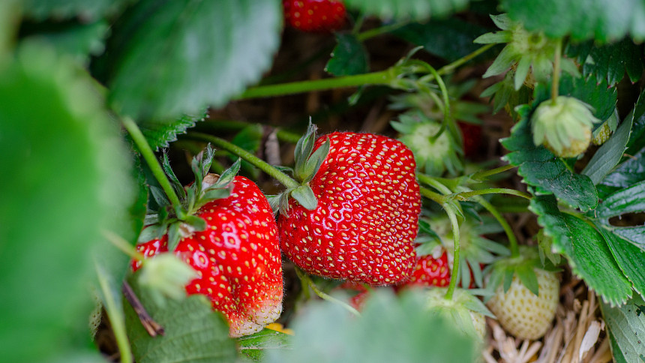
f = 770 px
- Which has the larger depth value, the green stem at (346,80) or the green leaf at (583,250)? Use a full sentence.
- Comparing the green leaf at (583,250) and the green stem at (346,80), the more distant object is the green stem.
- Give the depth of the strawberry at (231,254) relative to the camera. Give it in centimetres. A rough figure will do. Use a full sentence.
- The distance between the lens and the strawberry at (231,254) is 21 centimetres.
- quick check: the unripe green strawberry at (526,306) or point (150,39) closer to cam? Use a full sentence.
- Between point (150,39) and the unripe green strawberry at (526,306), the nearer to the camera turns out to be point (150,39).
- How far does the camera sit from the hairy stem at (246,157) (centimetres)? A rough figure will do. Use a full sentence.
- The camera is separated from the hairy stem at (246,157) by 24 centimetres.
- What's the z-distance of point (640,11) from the camera (centimetres)? A rough figure will do. Use a full sentence.
- Point (640,11) has a depth from the camera of 18 centimetres.
- I'm wondering how far the green leaf at (583,250) is from the green stem at (346,80). Give it in centimetres. A rough figure will do. Use a full sentence.
- The Euclidean distance from the green stem at (346,80) to the green leaf at (583,250) measures 10 centimetres.
- Please tell me the depth of point (306,70) as seen from the camera. Give it in centimetres. A rough figure will do. Use a full sentence.
- Relative to the camera, point (306,70) sits at a depth of 34 centimetres.
